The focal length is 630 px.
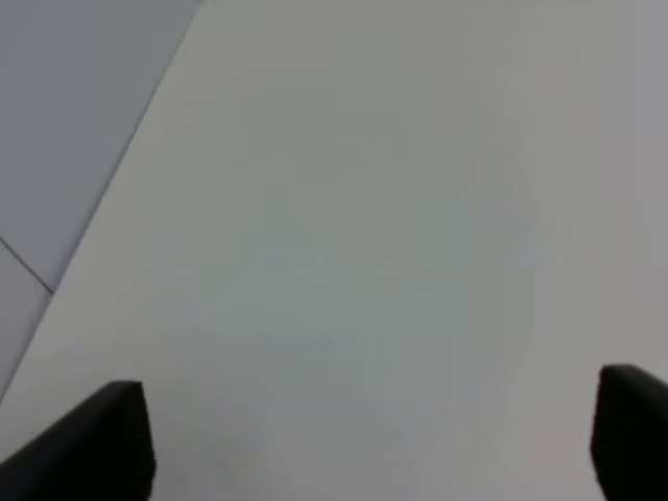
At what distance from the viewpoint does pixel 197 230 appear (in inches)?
18.00

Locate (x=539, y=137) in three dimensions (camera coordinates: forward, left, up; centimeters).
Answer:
(49.2, -15.4, 9.1)

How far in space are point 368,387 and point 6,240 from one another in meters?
0.260

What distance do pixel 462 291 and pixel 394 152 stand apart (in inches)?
5.45

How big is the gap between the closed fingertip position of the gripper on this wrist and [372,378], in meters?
0.255

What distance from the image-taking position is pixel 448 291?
408 mm

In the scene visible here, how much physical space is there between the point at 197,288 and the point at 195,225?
0.057 metres

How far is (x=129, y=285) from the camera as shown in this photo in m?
0.430

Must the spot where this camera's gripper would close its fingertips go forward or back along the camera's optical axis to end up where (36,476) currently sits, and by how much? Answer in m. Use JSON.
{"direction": "back", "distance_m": 0.036}

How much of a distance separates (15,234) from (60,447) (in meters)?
0.381

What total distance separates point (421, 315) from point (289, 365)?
0.288 ft

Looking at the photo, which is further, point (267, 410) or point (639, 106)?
point (639, 106)

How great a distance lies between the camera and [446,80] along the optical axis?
543 millimetres

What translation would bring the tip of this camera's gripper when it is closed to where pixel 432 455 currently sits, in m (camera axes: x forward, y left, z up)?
(0.221, -0.047, -0.079)

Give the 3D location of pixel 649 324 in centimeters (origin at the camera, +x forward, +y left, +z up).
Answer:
(38.5, -18.6, -4.2)

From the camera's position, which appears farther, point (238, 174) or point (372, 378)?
point (238, 174)

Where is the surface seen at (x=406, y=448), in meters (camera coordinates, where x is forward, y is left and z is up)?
(0.348, -0.036, -0.106)

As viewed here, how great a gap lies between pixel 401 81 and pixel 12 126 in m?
0.303

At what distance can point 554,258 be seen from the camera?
419 mm

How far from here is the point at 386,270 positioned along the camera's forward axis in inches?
16.64

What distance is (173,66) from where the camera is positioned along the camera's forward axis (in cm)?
57.9

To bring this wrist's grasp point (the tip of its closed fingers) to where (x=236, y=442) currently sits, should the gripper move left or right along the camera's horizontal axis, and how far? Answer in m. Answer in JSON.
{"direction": "left", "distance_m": 0.061}

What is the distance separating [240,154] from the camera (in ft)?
1.650

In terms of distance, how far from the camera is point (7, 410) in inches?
14.89

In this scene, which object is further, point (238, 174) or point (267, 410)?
point (238, 174)
